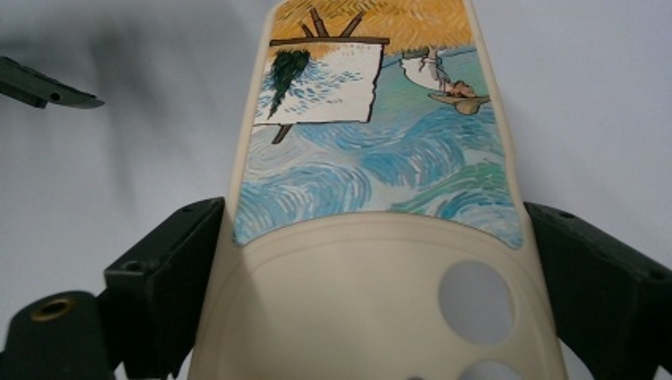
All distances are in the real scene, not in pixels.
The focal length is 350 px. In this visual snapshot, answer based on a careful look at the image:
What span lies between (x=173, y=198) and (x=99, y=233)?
0.153 ft

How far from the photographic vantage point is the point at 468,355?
0.218 feet

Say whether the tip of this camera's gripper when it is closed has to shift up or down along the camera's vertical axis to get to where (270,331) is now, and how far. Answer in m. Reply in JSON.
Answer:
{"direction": "down", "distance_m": 0.022}

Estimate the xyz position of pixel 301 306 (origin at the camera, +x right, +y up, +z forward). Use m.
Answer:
(-0.007, -0.024, 0.071)

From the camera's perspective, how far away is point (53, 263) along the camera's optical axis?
191 millimetres

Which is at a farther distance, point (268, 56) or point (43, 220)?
point (43, 220)

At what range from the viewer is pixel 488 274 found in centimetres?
7.3

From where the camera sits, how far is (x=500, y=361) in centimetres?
6.7

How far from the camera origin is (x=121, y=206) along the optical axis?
19.8 centimetres

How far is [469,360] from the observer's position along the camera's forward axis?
6.6 centimetres

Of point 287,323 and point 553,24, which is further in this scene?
point 553,24

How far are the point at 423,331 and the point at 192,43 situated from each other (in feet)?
0.83

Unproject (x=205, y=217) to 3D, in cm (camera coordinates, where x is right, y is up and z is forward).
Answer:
(-3.0, -0.6, 7.9)

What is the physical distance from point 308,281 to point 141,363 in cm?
3.4

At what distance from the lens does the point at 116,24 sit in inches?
10.61

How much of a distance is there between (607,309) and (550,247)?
0.02 meters

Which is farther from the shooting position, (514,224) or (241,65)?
(241,65)

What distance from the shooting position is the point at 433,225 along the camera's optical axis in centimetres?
7.6

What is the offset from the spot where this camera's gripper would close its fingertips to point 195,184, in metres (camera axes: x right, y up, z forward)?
(-0.088, 0.010, 0.084)

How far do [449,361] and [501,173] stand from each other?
4.3 cm

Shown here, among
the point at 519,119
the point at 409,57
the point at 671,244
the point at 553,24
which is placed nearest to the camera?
the point at 409,57

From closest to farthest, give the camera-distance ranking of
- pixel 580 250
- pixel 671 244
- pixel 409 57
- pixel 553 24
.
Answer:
1. pixel 580 250
2. pixel 409 57
3. pixel 671 244
4. pixel 553 24

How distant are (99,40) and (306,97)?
26.2cm

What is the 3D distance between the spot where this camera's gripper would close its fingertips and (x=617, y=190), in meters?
0.13

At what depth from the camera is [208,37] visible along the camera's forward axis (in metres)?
0.24

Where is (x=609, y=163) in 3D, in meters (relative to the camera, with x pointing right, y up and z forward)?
(0.130, 0.012, 0.162)

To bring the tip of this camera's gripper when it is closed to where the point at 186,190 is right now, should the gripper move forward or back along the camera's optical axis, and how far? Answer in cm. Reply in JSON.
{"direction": "forward", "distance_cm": 8.3}
